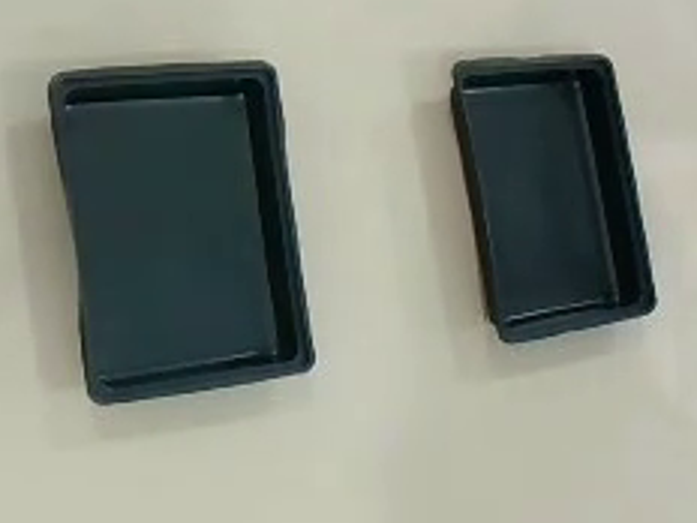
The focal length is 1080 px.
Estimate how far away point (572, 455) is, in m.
0.755
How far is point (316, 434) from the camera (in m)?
0.679
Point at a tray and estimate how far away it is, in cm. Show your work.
Location: (172, 160)
Opposite edges: (159, 67), (202, 389)
Size in pixels = √((202 - 159)² + (389 - 67)²) = 325 px
Physical size ≈ 19.0 cm
Distance = focal length × physical size / size in pixels = 1080 × 19.0 / 325 = 63.1 cm
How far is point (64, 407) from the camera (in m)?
0.618
